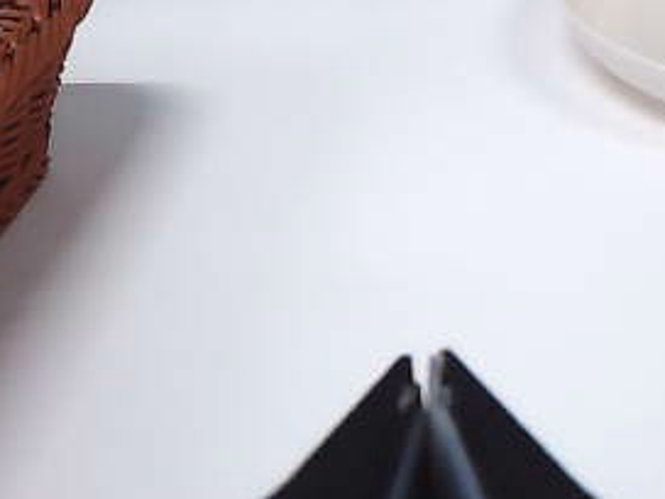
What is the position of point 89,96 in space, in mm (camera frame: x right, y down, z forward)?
(-97, -61, 447)

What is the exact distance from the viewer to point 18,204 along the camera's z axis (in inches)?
14.80

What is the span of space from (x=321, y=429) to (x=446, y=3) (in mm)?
254

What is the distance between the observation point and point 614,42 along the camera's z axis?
37.1 centimetres

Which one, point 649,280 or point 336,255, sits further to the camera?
point 336,255

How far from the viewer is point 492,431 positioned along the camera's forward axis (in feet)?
0.354

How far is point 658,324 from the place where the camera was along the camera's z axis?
0.956 ft

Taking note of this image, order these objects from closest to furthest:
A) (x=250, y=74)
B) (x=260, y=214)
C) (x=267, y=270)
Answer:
(x=267, y=270)
(x=260, y=214)
(x=250, y=74)

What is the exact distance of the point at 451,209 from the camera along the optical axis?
13.77 inches

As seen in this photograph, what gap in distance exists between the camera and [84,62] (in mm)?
474

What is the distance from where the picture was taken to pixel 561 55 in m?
0.423

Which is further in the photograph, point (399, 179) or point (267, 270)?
point (399, 179)

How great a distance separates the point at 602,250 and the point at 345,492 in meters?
0.239

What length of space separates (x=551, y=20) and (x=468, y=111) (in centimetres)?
8.0

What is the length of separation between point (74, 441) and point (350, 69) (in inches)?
8.00

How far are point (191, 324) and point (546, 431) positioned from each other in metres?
0.109

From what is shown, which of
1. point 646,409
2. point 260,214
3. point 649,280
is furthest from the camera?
point 260,214

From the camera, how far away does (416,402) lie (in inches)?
4.54

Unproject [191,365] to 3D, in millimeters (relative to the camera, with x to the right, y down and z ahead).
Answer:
(-38, 31, 308)

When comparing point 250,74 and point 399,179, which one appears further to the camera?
point 250,74

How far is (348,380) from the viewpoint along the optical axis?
0.964 ft

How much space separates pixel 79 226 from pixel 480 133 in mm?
139

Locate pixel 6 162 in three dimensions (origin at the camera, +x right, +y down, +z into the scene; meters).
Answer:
(-0.101, -0.027, 0.353)
